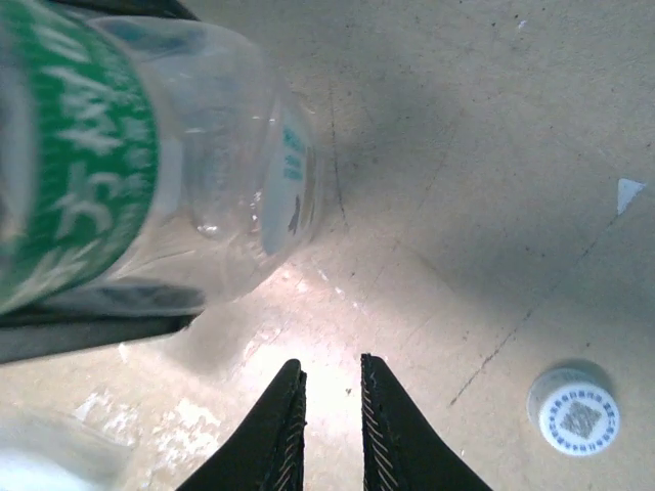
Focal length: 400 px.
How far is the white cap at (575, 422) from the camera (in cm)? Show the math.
Physical size ≈ 2.9 cm
Endpoints: (552, 446), (607, 391)
Size in pixels = √((607 - 552)² + (446 - 391)²) = 78 px
Depth = focal length · physical size / size in pixels = 400 · 2.9 / 78 = 14.9 cm
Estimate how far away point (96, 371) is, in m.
0.181
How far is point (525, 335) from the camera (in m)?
0.161
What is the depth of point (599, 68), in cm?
15.1
